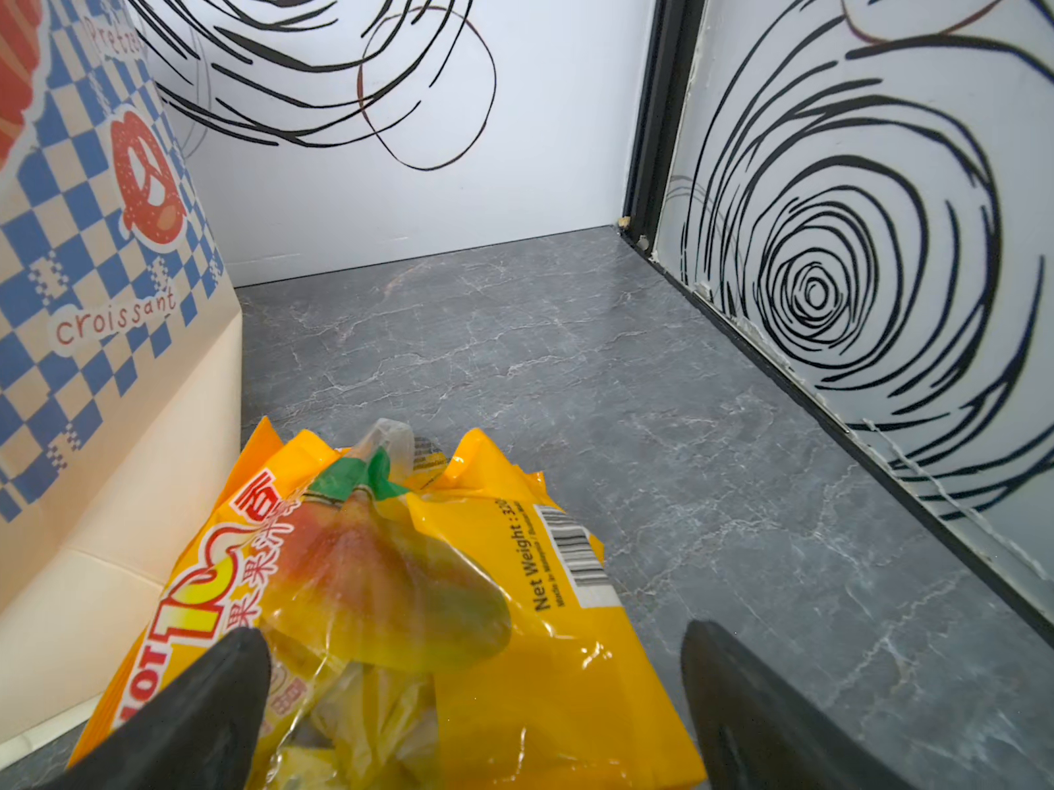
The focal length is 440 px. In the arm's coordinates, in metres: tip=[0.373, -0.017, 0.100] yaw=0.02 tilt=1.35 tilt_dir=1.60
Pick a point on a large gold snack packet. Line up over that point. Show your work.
Large gold snack packet: pixel (423, 588)
Spot straight below the gripper: (475, 699)
Gap right in the picture ~ -0.015 m
Gap up in the picture ~ 0.024 m
Picture right, in the arm's axes = (cos(yaw), sin(yaw)) = (cos(0.02), sin(0.02)) = (1.000, 0.020)
Picture up, in the arm's axes = (-sin(yaw), cos(yaw)) = (-0.020, 1.000)
Move = gap right * picture right + gap up * picture up = -0.015 * (1.000, 0.020) + 0.024 * (-0.020, 1.000) = (-0.015, 0.024) m
Target = tip + move = (0.373, -0.017) + (-0.015, 0.024) = (0.358, 0.007) m
Length of the move = sqrt((-0.015)**2 + 0.024**2) = 0.028 m
Lined up already (within 0.02 m)? 0.028 >= 0.02, so no
